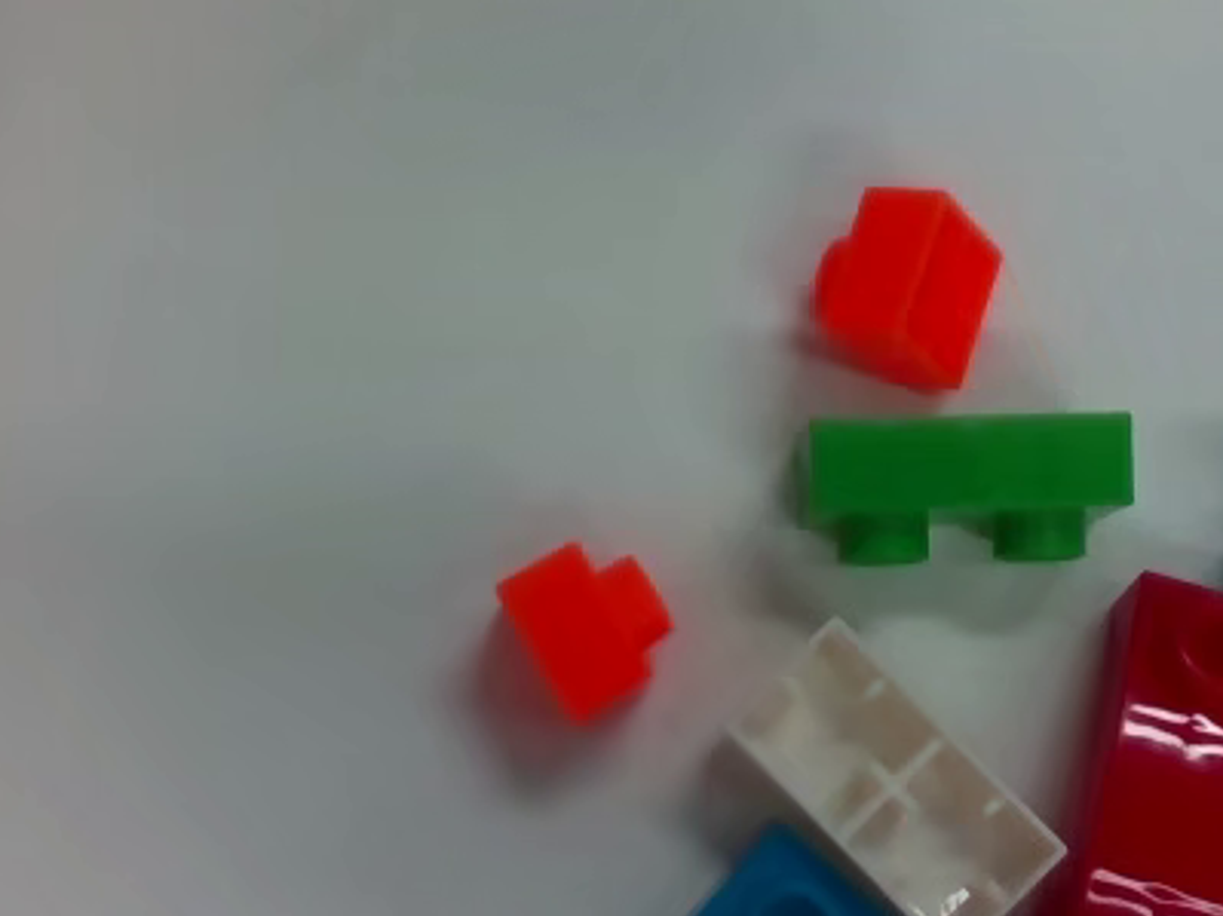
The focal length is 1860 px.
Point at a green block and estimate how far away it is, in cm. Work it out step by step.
Location: (1025, 482)
Opposite edges: (804, 491), (1132, 485)
Apparent size = sqrt((1132 - 804)**2 + (491 - 485)**2) = 328 px
Actual size ~ 3.2 cm
Depth = focal length * actual size / apparent size = 1860 * 3.2 / 328 = 18.1 cm
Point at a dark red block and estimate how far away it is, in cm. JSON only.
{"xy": [1141, 911], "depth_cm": 18.0}
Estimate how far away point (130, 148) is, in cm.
20.2
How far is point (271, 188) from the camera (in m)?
0.201
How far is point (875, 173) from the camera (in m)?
0.201
